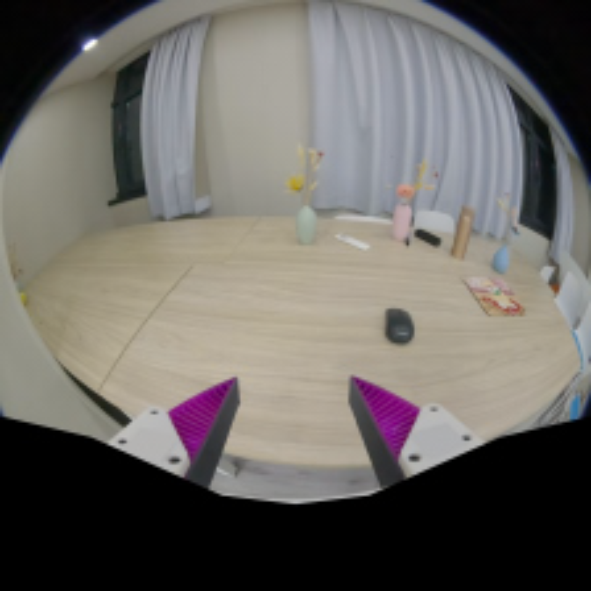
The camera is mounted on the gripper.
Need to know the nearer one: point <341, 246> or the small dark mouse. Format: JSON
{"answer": "small dark mouse"}
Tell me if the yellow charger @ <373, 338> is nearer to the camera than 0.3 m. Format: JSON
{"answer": null}
